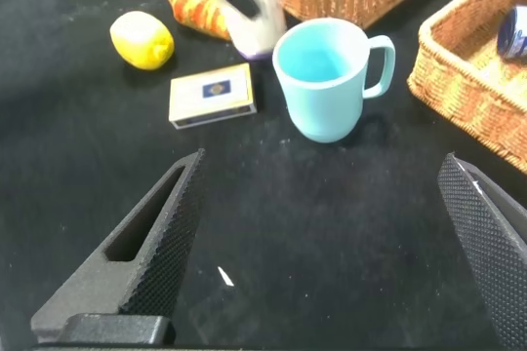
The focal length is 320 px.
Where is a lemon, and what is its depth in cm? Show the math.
Pixel: (141, 39)
Opposite edges: (123, 58), (160, 21)
Size in pixels = sqrt((160 - 123)^2 + (58 - 21)^2) = 52 px
True size: about 6.5 cm
Distance = focal length * true size / size in pixels = 320 * 6.5 / 52 = 40.0 cm
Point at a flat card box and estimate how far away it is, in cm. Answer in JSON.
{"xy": [212, 95], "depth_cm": 36.2}
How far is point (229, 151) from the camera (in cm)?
34.5
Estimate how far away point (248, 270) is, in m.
0.285
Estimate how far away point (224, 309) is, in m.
0.273
